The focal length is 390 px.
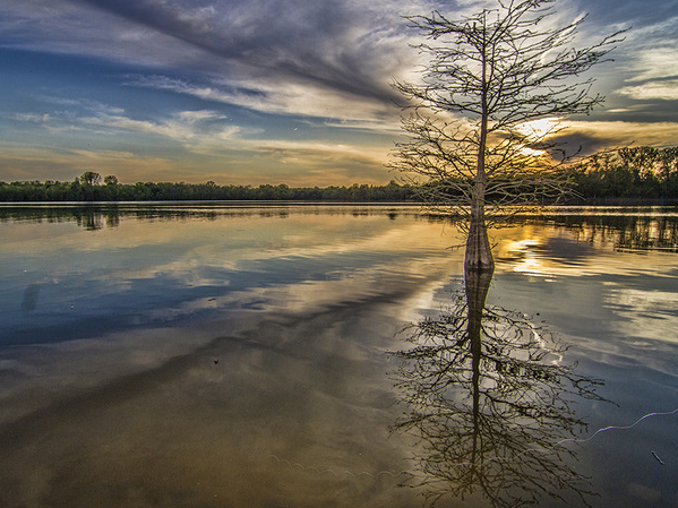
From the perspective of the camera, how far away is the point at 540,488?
12.8 ft

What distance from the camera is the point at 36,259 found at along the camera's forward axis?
1655 cm

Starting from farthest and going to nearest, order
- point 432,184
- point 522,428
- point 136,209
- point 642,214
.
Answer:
point 136,209
point 642,214
point 432,184
point 522,428

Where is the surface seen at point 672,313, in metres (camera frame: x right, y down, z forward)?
(7.76, 1.40, 9.79)

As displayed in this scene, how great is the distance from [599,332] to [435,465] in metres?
6.15

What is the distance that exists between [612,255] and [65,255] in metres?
26.1

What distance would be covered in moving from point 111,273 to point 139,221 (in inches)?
1157

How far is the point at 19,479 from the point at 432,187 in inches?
539

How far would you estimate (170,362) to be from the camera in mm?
6529

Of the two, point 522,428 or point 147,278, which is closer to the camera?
point 522,428

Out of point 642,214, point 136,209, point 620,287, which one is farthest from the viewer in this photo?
point 136,209

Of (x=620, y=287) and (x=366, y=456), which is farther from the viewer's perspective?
(x=620, y=287)

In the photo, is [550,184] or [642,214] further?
[642,214]

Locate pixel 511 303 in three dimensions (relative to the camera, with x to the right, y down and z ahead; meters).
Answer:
(4.46, 1.30, 10.67)

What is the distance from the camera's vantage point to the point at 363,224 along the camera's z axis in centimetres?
3967

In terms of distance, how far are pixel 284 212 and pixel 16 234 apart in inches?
1589

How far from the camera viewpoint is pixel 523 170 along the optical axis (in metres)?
14.1

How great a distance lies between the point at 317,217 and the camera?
48859 millimetres

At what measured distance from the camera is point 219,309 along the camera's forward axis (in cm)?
972

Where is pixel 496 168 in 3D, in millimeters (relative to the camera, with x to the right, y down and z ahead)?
(5450, -3021, 14149)

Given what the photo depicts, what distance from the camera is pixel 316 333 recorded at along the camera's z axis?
8.13 meters

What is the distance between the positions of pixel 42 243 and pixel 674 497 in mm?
27140

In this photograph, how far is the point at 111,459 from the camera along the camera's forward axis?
4015 mm
